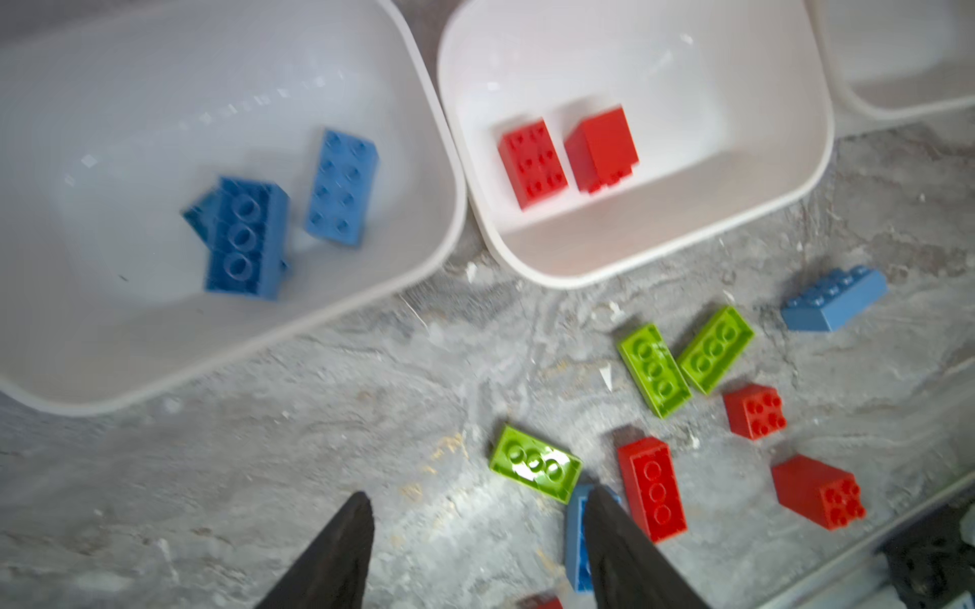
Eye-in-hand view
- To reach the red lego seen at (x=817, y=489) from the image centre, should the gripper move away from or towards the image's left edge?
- Away from.
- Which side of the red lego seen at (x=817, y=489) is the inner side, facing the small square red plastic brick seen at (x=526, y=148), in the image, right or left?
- Left.
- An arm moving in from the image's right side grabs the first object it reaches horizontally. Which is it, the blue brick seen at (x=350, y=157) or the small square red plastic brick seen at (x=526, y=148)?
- The small square red plastic brick.
